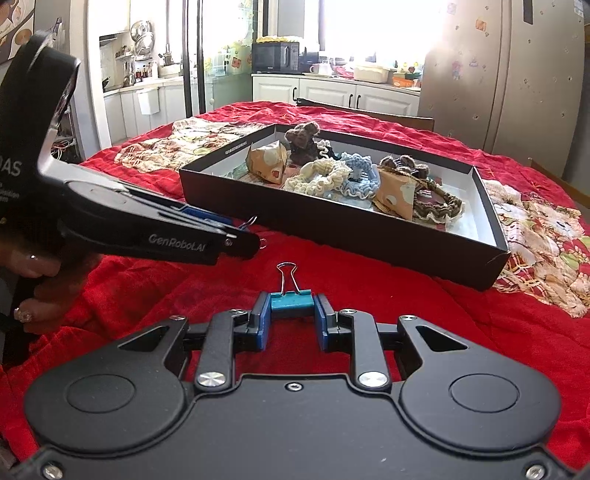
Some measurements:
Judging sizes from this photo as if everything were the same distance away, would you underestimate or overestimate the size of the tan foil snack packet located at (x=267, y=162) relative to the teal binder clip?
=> underestimate
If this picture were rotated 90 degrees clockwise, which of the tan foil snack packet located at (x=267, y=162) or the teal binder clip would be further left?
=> the teal binder clip
